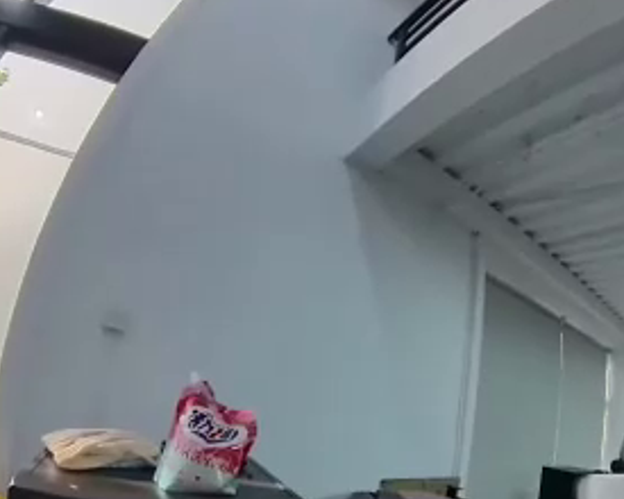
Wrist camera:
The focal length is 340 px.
Q: Is point column 405, row 171 nearer the camera than point column 150, row 375, or is it the reverse?
Options: point column 405, row 171 | point column 150, row 375
A: point column 150, row 375
Q: camera to point column 622, row 357 distance pls
Options: 0.7 m | 7.6 m | 3.5 m | 1.6 m
A: 3.5 m
Q: Is point column 427, row 80 further back in the scene than point column 266, row 159?
Options: Yes | No
A: No
Q: Depth of point column 348, row 370 from the viewer?
Options: 0.9 m | 0.5 m | 0.3 m | 1.6 m
A: 1.6 m
Q: From the camera, how far is point column 357, row 484?
Options: 1.4 m | 0.8 m
A: 1.4 m
